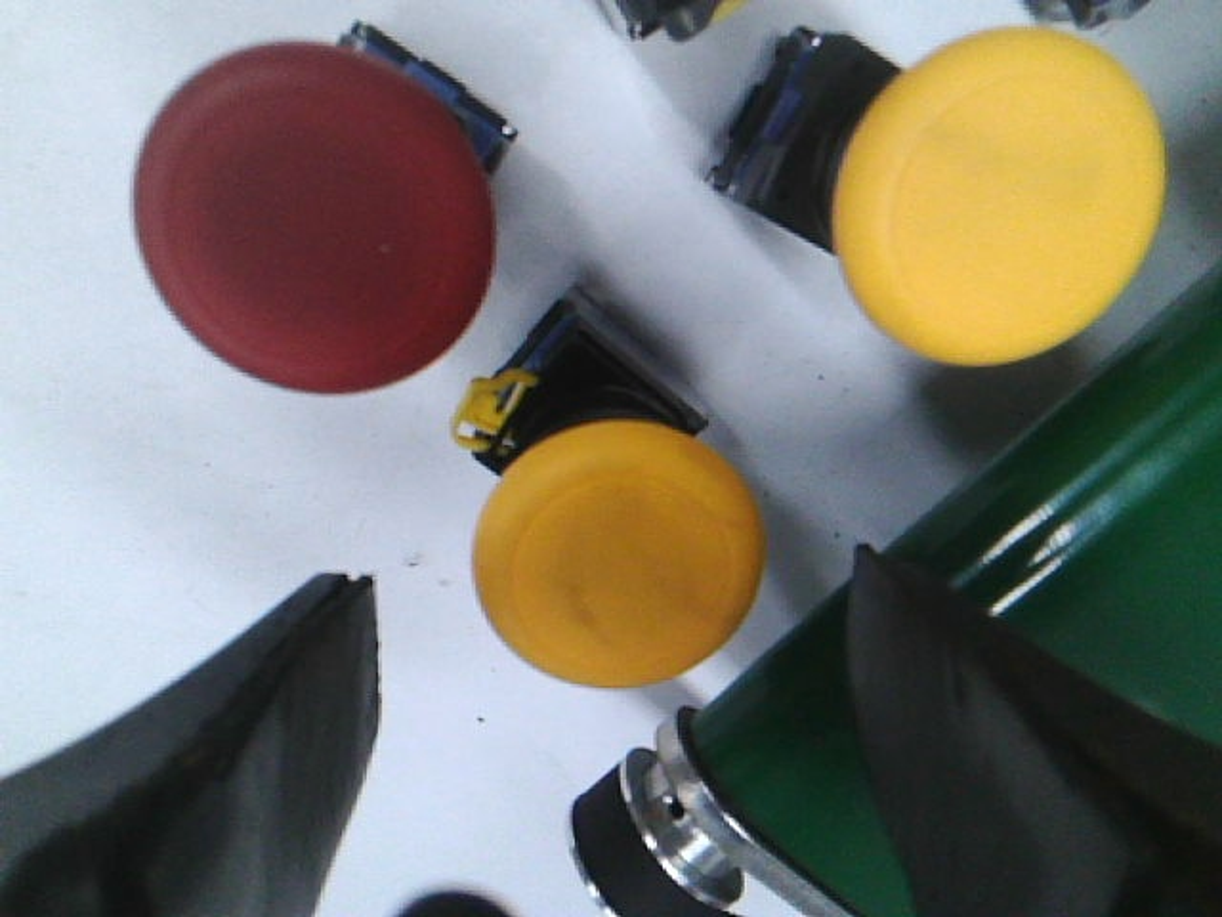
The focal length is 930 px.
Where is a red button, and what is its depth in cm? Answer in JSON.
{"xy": [316, 228], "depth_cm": 10.1}
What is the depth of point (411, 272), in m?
0.10
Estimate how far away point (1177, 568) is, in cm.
13.2
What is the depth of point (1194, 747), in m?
0.07
